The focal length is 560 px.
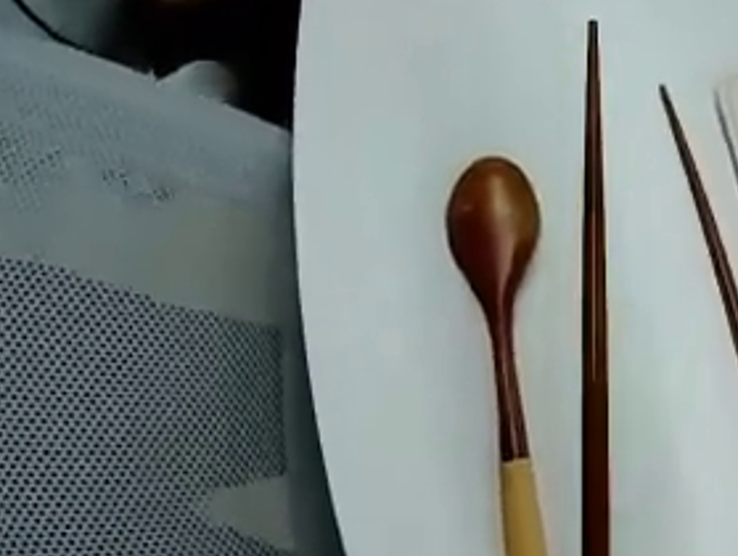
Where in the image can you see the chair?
(54, 488)

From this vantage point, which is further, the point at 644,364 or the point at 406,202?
the point at 406,202

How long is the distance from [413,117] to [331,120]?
5.1 cm

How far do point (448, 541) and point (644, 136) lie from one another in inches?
7.56

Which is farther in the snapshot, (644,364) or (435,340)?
(435,340)

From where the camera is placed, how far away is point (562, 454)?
0.196m

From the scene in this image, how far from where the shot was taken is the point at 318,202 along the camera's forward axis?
28.8cm

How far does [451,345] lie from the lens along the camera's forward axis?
230 millimetres

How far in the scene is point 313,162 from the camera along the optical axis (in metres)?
0.299

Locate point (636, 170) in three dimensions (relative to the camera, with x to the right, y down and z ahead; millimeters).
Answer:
(110, -48, 215)

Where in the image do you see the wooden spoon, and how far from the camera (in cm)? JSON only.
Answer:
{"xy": [501, 319], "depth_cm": 21.6}

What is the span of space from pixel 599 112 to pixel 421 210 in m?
0.092

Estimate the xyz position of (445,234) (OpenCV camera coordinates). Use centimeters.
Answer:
(3.4, -1.9, 24.6)

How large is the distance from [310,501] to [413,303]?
12.0 cm

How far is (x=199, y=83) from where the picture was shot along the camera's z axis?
22.38 inches

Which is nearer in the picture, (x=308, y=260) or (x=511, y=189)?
(x=511, y=189)

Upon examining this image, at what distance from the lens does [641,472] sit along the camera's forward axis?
179mm

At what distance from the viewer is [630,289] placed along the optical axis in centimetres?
20.1

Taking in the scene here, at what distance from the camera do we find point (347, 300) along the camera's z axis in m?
0.261
